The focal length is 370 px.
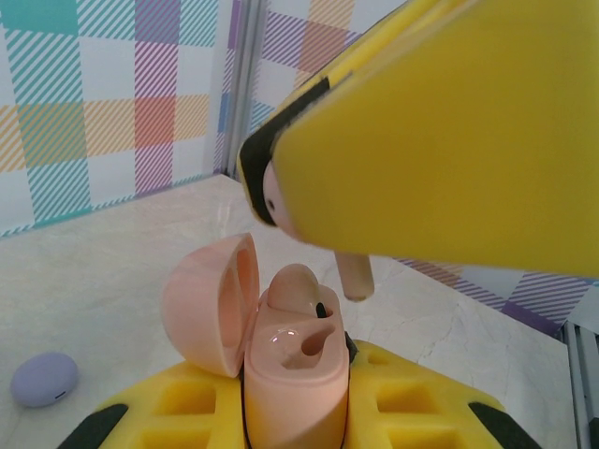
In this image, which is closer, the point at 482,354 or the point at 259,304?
the point at 259,304

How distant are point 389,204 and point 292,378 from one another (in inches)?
1.43

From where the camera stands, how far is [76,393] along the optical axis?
0.33 metres

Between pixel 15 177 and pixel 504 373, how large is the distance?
707 mm

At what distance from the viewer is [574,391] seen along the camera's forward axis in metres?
0.47

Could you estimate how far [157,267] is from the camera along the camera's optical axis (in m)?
0.51

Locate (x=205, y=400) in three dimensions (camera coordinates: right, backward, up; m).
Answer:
(-0.017, -0.069, -0.033)

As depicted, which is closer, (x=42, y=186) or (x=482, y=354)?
(x=482, y=354)

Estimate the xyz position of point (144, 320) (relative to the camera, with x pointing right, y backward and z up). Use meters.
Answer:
(-0.173, -0.423, -0.109)

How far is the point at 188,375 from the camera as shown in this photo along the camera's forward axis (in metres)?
0.07

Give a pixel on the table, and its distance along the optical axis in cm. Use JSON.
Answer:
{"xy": [123, 282], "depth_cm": 46.8}

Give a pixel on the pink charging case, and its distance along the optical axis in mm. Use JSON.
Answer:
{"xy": [298, 359], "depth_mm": 74}

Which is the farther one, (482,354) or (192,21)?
(192,21)

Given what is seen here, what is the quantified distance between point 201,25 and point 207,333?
0.73m

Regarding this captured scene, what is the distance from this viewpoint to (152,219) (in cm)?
60.7

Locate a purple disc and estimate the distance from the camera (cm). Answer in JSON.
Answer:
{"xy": [42, 379], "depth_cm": 32.1}

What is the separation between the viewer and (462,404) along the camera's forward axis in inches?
2.37

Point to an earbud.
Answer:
(356, 279)

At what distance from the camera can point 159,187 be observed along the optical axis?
0.74 m

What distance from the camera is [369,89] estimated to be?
0.133 feet
